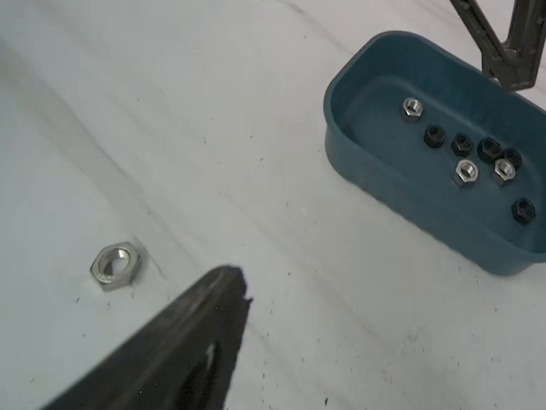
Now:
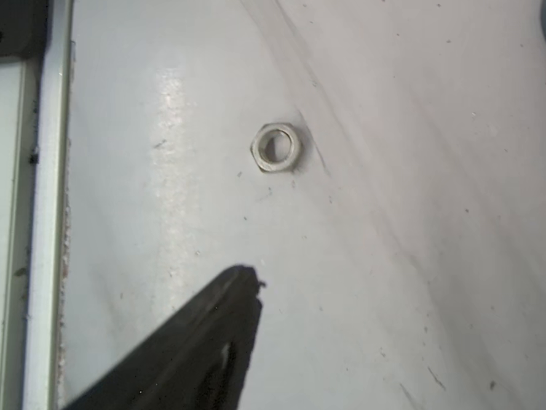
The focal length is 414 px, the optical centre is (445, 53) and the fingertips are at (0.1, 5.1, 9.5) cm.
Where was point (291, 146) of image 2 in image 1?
[129, 261]
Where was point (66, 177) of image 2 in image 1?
out of view
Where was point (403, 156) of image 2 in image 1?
[231, 248]
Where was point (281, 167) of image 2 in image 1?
[120, 279]
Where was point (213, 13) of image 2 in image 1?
[47, 177]
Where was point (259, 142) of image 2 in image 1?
[99, 262]
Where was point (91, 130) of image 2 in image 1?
out of view
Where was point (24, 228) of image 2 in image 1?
out of view
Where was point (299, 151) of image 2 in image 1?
[136, 264]
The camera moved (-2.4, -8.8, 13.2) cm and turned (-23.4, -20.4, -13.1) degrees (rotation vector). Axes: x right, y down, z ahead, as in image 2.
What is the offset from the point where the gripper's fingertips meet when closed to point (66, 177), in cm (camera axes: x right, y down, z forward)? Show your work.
Same point in image 1: out of view, so can't triangulate
Depth by eye ≈ 20.8 cm
Right of the camera ≈ -19.1 cm
Down from the camera ≈ 5.8 cm
From the fingertips = (right, down, depth) - fingertips = (-19.1, 5.8, 20.8) - (0.1, 5.1, 9.5) = (-19.2, 0.7, 11.3) cm
If I closed now, would that point be between the fingertips? no
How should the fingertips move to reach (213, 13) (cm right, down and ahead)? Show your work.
Same point in image 1: (47, 177)
Lens distortion: small, but non-square pixels can throw off triangulation
Depth by eye ≈ 24.6 cm
Right of the camera ≈ -13.8 cm
Down from the camera ≈ -2.2 cm
From the fingertips = (right, down, depth) - fingertips = (-13.8, -2.2, 24.6) - (0.1, 5.1, 9.5) = (-13.9, -7.3, 15.1) cm
If I closed now, would that point be between the fingertips? no
